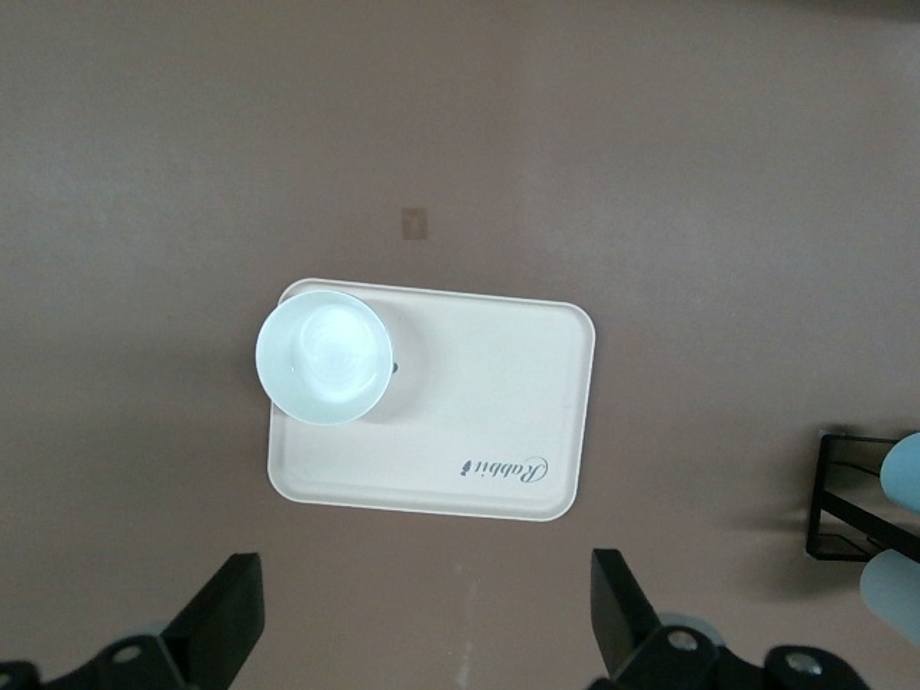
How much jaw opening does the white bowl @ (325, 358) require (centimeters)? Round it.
12
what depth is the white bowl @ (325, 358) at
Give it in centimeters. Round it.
53
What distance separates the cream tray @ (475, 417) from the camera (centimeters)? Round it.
56
